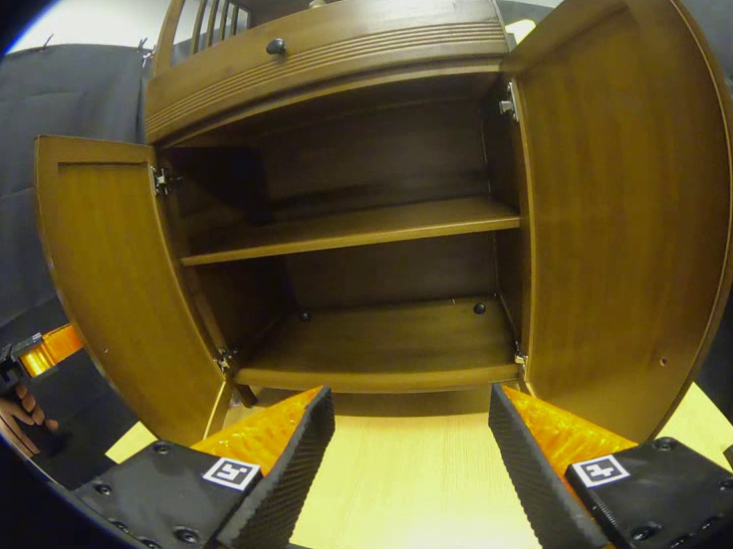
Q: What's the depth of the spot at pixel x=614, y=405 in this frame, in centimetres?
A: 15.4
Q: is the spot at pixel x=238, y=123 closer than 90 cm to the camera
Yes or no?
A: yes
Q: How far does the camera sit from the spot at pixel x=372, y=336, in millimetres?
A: 648
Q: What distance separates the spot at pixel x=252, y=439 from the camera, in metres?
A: 0.099
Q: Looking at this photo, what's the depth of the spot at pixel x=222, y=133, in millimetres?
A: 437
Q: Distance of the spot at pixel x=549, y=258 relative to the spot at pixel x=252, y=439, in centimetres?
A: 30.9
